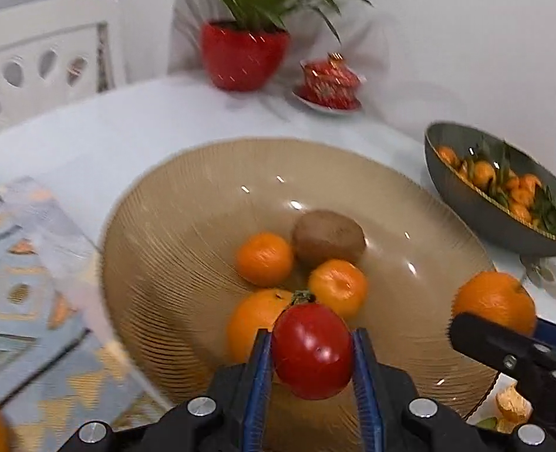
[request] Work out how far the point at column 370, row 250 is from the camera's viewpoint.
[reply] 31.1 cm
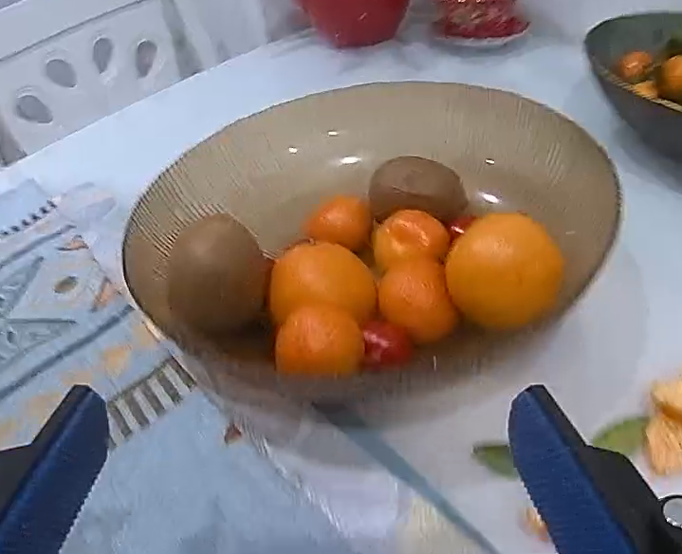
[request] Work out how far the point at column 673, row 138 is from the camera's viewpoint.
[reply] 34.9 cm
